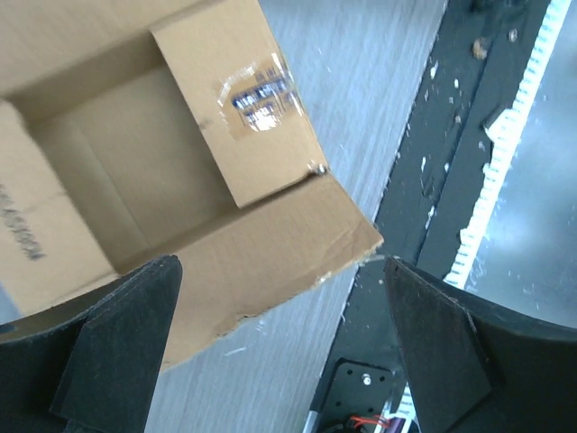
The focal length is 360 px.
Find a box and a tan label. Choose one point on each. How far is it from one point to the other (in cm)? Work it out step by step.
Box: pixel (157, 134), depth ≈ 32.9 cm
Tan label: pixel (259, 95), depth ≈ 25.2 cm
Offset in the image plane ≈ 10.2 cm
Depth offset = 32.9 − 25.2 = 7.7 cm
Straight-line distance = √(offset in the image plane² + depth offset²) = √(10.2² + 7.7²) = 12.8 cm
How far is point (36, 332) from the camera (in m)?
0.07
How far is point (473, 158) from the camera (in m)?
0.38
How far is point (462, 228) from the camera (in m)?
0.39
